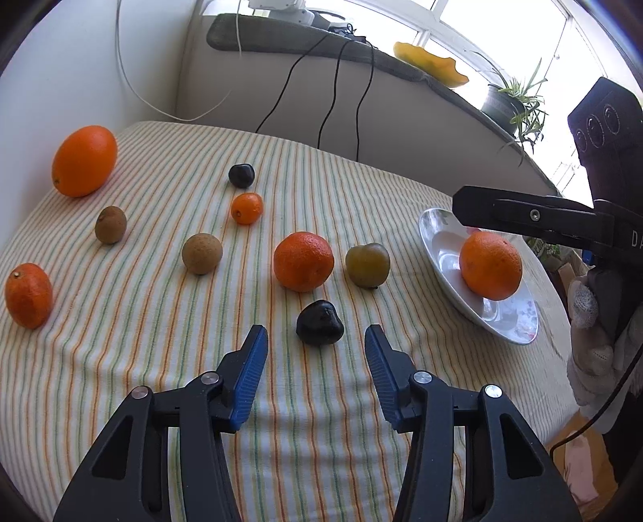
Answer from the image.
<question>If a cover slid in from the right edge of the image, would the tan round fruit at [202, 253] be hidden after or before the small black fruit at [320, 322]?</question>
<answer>after</answer>
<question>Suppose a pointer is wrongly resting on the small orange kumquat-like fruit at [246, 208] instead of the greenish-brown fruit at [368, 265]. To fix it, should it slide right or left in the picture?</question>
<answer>right</answer>
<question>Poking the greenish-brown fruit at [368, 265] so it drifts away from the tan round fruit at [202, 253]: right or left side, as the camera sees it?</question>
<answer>left</answer>
